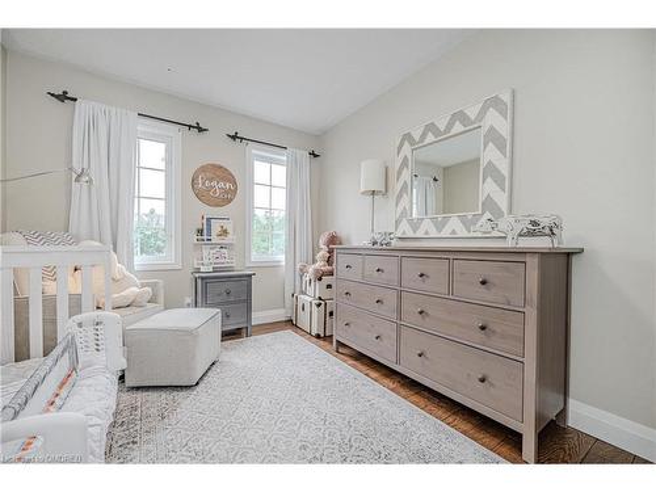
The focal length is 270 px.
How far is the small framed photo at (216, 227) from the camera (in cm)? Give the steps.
Edge pixels: (204, 228), (232, 228)
Physical span ≈ 32.3 cm
Span in the image = 232 - 204 = 28 px
Depth = focal length × physical span / span in the image = 270 × 32.3 / 28 = 311.5 cm
